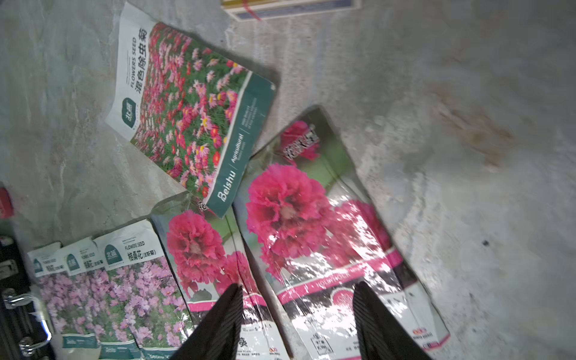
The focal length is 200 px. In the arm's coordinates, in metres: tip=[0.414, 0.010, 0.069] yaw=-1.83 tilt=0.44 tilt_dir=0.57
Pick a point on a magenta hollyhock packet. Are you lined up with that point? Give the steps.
Magenta hollyhock packet: at (315, 234)
Spot straight below the gripper: (322, 235)
Offset right in the picture ~ -0.005 m
Offset up in the picture ~ 0.000 m
Picture right, in the arm's axes = (cos(yaw), sin(yaw)) = (cos(-1.83), sin(-1.83)) = (-0.256, -0.967)
Picture up, in the arm's axes = (-sin(yaw), cos(yaw)) = (0.967, -0.256)
Move = offset right * picture right + offset up * picture up = -0.005 * (-0.256, -0.967) + 0.000 * (0.967, -0.256) = (0.001, 0.005) m
Goal = tip + move = (0.414, 0.010) + (0.001, 0.005) = (0.415, 0.015) m
Distance to move = sqrt(0.001**2 + 0.005**2) = 0.005 m
Lined up (within 0.02 m)? 0.005 < 0.02, so yes
